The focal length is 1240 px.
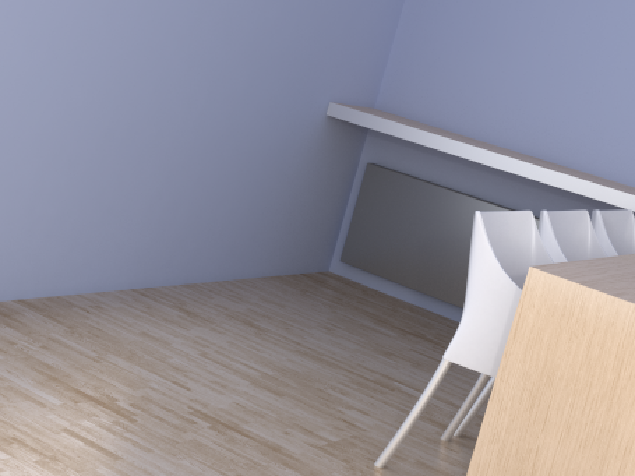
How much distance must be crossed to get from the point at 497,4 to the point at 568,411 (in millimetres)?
2948

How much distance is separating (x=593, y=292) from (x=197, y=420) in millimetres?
1172

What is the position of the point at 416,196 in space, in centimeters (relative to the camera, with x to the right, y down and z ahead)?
(46, -20, 588)

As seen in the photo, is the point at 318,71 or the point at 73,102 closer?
the point at 73,102

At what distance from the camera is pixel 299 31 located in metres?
5.24

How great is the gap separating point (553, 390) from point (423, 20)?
3.04 m

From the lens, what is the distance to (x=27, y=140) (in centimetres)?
400

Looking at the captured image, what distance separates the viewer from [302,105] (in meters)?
5.46

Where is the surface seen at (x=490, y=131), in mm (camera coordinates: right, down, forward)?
(797, -493, 5783)

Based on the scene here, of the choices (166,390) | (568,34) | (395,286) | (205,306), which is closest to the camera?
(166,390)

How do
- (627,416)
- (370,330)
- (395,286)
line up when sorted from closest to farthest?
(627,416) → (370,330) → (395,286)

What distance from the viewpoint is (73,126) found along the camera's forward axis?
13.7 feet

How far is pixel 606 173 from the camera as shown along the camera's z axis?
553cm

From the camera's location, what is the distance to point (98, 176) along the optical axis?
4.38 metres

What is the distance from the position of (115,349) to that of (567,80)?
2.62 m

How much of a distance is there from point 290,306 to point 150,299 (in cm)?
75

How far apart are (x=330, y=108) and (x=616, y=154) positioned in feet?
4.18

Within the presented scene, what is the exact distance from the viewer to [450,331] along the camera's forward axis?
5638 mm

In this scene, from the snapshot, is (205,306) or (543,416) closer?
(543,416)

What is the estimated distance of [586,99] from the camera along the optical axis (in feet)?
18.3

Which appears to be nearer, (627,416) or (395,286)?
(627,416)

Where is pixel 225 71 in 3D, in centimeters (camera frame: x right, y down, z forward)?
(-36, -66, 486)

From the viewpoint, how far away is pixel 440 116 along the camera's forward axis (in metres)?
5.90
